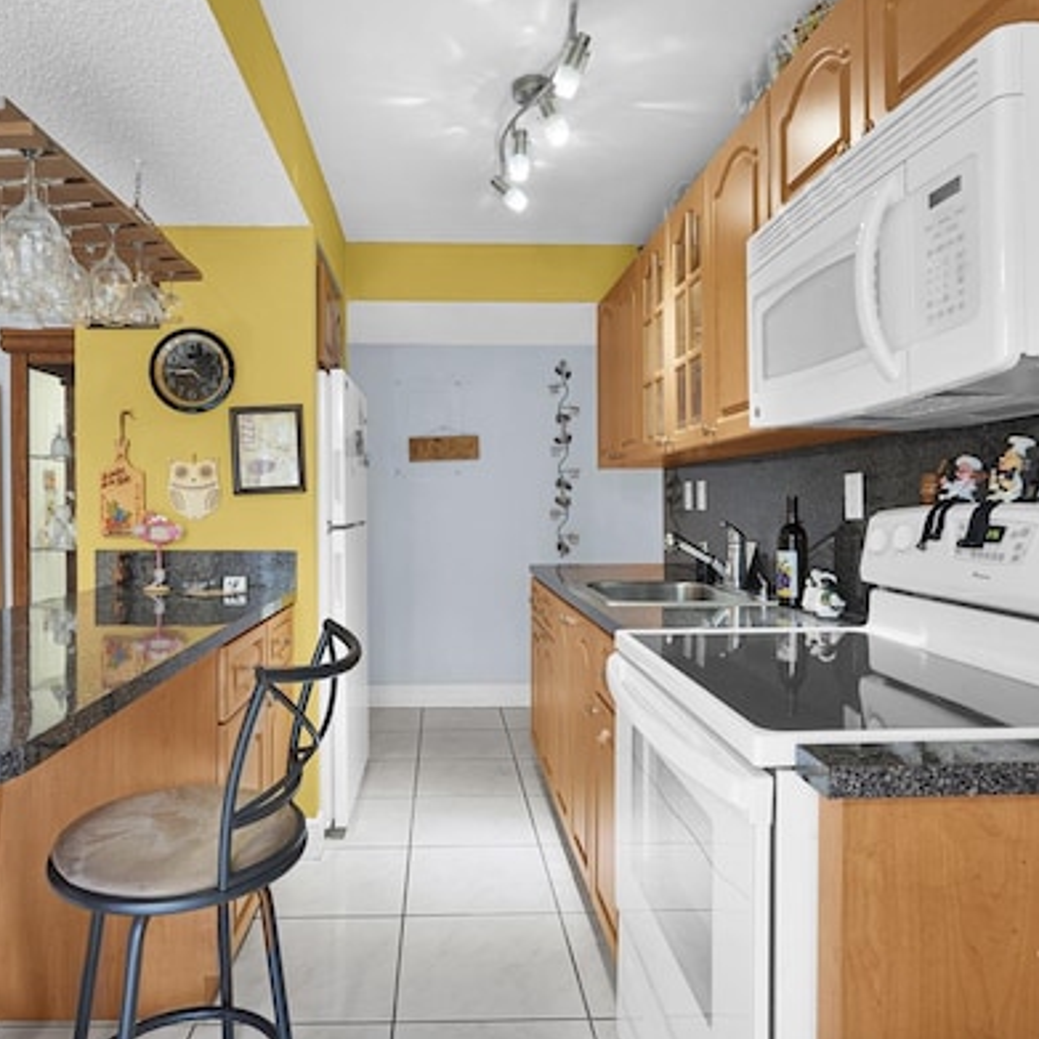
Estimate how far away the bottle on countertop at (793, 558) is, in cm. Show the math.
Opposite edges: (793, 496), (790, 606)
Physical span ≈ 31.8 cm
Span in the image = √((793 − 790)² + (606 − 496)²) = 110 px
Focal length ≈ 810 px
Distance from the camera = focal length × physical span ÷ span in the image = 810 × 31.8 ÷ 110 = 234.2 cm
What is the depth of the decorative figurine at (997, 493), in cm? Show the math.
Opposite edges: (1024, 435), (979, 549)
Physical span ≈ 21.5 cm
Span in the image = √((1024 − 979)² + (549 − 435)²) = 123 px
Distance from the camera = focal length × physical span ÷ span in the image = 810 × 21.5 ÷ 123 = 141.6 cm
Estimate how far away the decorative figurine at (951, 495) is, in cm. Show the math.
Opposite edges: (977, 455), (920, 547)
Physical span ≈ 20.6 cm
Span in the image = √((977 − 920)² + (547 − 455)²) = 108 px
Distance from the camera = focal length × physical span ÷ span in the image = 810 × 20.6 ÷ 108 = 154.5 cm
